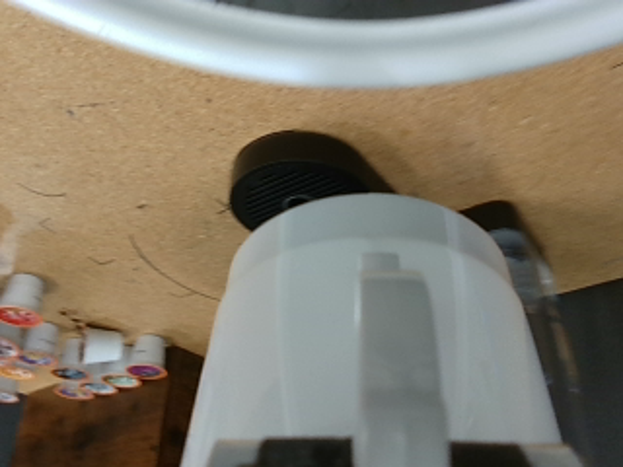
(1) Estimate the distance that separates pixel (189,216) and pixel (294,53). Use mm. Digits only.
Solution: 409
(2) Is pixel (294,53) located more distant from the camera compared to pixel (236,197)? Yes or no?
Solution: no
(3) What is the depth value of pixel (431,139) (mm)? Digits only.
Solution: 462
(4) Which is nearer in depth, pixel (156,30) or pixel (189,216)?
Solution: pixel (156,30)
(5) Check whether pixel (440,203) lies at a greater depth than pixel (581,72). Yes or no?
Solution: yes
(6) Pixel (431,139) from pixel (581,72), distance (mm)? Digits only.
Solution: 112
